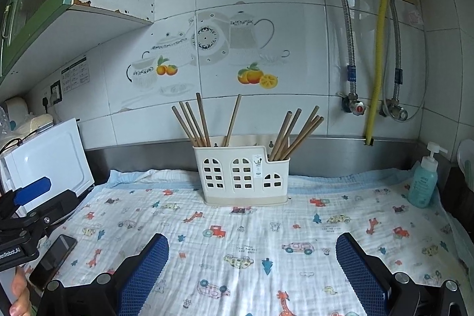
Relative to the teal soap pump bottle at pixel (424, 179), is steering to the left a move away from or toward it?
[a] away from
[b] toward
[a]
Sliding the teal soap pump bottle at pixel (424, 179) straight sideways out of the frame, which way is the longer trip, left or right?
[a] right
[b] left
[b]
